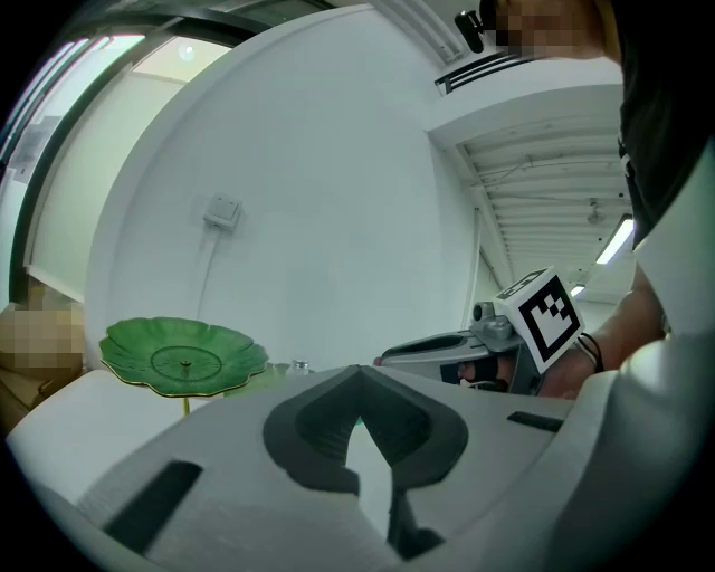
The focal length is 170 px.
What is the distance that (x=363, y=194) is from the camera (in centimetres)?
67.0

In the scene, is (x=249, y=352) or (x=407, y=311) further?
(x=407, y=311)

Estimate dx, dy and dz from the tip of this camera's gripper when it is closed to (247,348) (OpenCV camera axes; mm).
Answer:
(-146, 28, 73)

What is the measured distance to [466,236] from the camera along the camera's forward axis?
145.1 centimetres

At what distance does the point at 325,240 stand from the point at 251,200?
10.84 inches

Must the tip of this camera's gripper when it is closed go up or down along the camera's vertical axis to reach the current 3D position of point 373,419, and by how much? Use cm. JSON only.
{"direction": "down", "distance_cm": 2.9}

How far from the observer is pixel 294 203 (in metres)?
0.509

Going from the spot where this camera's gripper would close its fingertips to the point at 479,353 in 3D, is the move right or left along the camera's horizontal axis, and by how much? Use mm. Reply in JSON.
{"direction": "right", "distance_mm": 94}

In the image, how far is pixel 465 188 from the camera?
4.463ft

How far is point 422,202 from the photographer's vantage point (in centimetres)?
93.7

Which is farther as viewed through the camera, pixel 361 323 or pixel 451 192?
pixel 451 192

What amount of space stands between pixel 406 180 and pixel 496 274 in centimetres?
363.3

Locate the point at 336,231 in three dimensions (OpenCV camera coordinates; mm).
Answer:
(-75, -192, 610)

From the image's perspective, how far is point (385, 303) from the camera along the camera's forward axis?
793mm

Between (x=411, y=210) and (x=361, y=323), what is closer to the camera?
(x=361, y=323)

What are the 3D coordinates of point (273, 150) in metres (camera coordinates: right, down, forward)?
(-0.278, -0.442, 0.439)

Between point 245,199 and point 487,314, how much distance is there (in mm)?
610

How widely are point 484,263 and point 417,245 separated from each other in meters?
2.493

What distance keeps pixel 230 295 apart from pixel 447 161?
1.762 metres

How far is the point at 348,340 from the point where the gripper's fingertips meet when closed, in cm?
59.3

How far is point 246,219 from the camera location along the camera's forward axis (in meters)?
0.428

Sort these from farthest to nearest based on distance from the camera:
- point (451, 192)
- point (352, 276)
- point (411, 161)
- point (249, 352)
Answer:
point (451, 192)
point (411, 161)
point (352, 276)
point (249, 352)

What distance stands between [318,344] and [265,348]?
19.1 cm

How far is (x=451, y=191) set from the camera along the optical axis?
3.988 feet

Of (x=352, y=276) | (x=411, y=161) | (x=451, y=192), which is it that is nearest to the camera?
(x=352, y=276)

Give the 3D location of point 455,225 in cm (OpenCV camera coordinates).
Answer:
(82.3, -48.9, 125.7)

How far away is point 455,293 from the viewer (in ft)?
4.377
